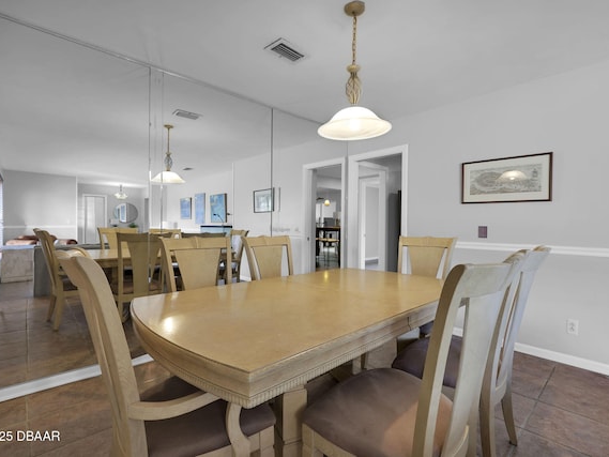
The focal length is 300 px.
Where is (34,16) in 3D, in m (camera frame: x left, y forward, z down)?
(1.73, 2.02, -1.36)

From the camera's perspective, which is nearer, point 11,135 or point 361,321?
point 361,321

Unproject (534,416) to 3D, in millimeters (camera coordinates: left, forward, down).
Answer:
(-1388, 1776, 1134)

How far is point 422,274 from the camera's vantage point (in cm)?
252

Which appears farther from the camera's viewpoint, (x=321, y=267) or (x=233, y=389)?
(x=321, y=267)

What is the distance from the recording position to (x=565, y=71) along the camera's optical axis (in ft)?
8.18

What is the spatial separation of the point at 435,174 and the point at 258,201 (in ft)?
6.86

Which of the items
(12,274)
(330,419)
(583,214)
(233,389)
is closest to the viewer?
(233,389)

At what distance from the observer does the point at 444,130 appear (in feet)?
10.8

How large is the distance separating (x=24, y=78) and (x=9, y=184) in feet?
2.71

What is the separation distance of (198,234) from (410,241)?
219 centimetres

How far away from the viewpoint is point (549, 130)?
2.59m

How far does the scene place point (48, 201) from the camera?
8.31 feet

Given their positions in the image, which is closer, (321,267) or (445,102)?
(445,102)

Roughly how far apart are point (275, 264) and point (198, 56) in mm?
1770

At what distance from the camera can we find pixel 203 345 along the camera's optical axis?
86 cm

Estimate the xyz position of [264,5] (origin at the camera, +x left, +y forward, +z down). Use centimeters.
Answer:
(24, 185, -135)

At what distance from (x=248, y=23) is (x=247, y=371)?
2.14m

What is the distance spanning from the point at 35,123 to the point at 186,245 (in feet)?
6.20

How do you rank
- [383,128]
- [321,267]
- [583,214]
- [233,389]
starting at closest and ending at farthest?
1. [233,389]
2. [383,128]
3. [583,214]
4. [321,267]

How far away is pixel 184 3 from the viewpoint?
1.85 metres

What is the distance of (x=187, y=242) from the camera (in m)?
1.90

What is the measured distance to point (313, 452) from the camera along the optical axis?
3.31 ft
